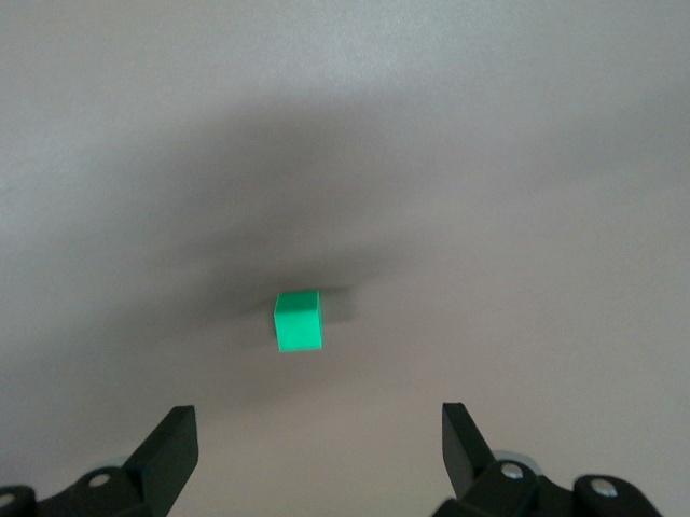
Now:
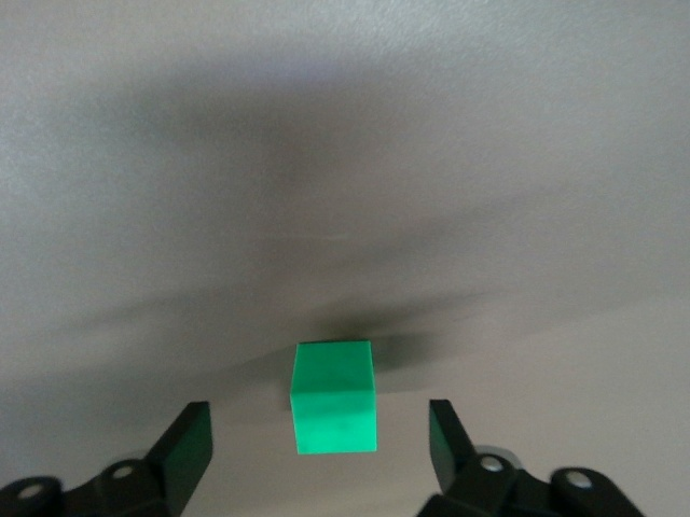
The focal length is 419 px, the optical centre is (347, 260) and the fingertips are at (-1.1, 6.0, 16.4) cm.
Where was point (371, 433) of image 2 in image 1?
[319, 333]
